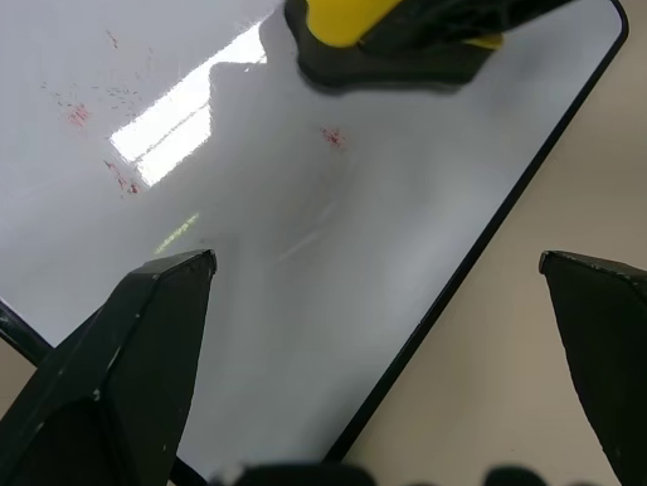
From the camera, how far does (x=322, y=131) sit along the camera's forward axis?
0.156 meters

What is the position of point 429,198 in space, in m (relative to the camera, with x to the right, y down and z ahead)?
(0.036, -0.015, 0.169)

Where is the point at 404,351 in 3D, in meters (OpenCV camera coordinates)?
(0.025, 0.034, 0.156)

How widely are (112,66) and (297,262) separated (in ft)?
0.240

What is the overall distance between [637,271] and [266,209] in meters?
0.095

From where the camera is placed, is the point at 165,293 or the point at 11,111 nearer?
the point at 165,293

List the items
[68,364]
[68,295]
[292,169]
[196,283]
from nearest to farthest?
[68,364]
[196,283]
[68,295]
[292,169]

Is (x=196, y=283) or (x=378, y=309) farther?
(x=378, y=309)

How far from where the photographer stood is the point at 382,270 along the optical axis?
157 mm

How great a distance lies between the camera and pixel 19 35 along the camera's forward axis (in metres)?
0.123

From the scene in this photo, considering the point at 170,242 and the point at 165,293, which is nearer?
the point at 165,293

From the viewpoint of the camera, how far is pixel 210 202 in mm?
138

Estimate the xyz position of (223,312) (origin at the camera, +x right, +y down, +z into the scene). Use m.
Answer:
(-0.027, 0.019, 0.135)

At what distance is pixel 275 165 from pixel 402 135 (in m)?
0.048

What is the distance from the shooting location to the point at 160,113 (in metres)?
0.135

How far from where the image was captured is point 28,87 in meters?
0.122

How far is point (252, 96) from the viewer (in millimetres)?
147

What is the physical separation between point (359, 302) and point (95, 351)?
3.80 inches

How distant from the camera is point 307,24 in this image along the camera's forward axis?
13.3cm

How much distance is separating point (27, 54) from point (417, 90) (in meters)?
0.118

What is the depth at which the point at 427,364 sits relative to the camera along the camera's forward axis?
16.0cm

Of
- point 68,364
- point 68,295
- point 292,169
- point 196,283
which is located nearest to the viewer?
point 68,364

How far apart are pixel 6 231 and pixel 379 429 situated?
0.114m
